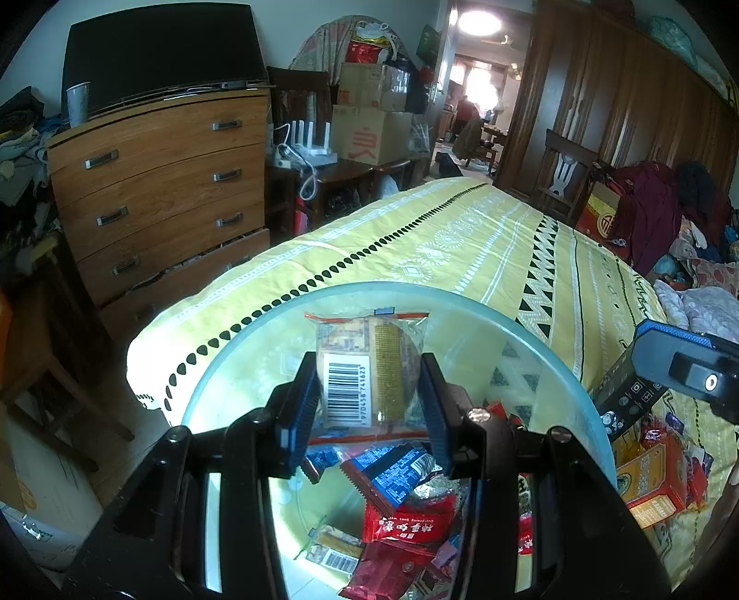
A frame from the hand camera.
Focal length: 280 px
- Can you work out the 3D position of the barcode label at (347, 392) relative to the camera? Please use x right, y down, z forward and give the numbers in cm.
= [-0.6, 3.6, 9.9]
